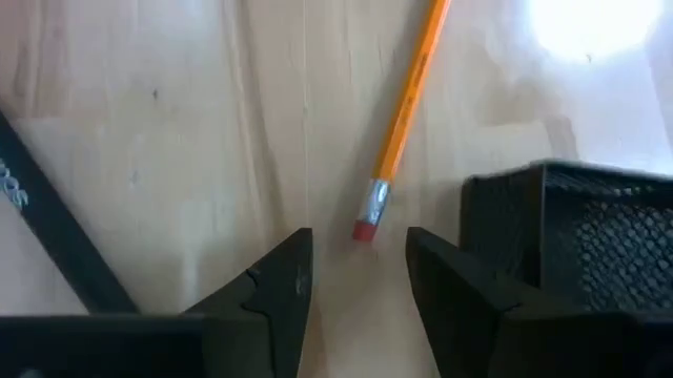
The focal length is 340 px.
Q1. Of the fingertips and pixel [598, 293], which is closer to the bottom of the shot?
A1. pixel [598, 293]

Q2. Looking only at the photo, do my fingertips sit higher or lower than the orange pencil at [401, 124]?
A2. lower

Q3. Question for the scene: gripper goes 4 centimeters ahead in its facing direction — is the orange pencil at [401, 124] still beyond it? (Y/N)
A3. N

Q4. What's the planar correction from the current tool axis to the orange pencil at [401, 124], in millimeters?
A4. 12 millimeters to the right, 36 millimeters up

